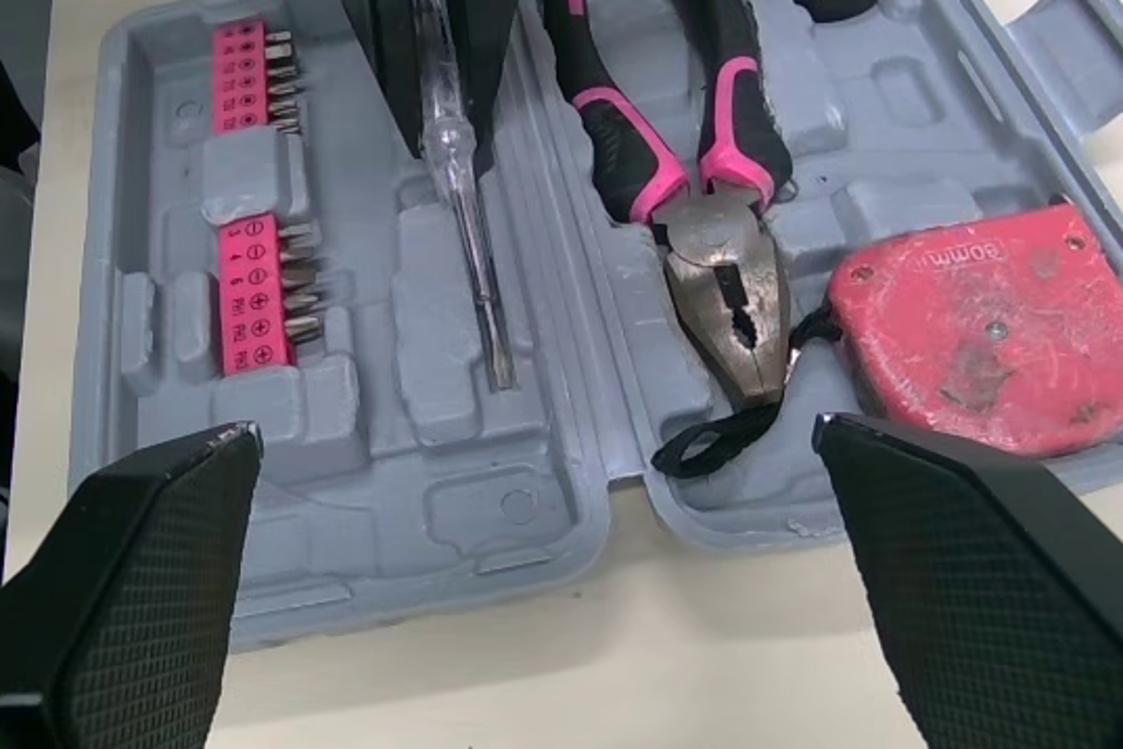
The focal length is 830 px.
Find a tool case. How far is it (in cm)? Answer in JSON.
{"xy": [421, 490], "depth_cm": 19.1}
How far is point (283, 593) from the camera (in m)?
0.173
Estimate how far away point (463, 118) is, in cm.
20.6
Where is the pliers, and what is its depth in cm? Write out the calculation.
Location: (722, 260)
Edges: (602, 196), (785, 146)
Size in pixels = sqrt((785 - 602)^2 + (196 - 146)^2) = 190 px
True size: about 4.7 cm
Depth = focal length * true size / size in pixels = 830 * 4.7 / 190 = 20.5 cm
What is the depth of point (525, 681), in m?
0.173
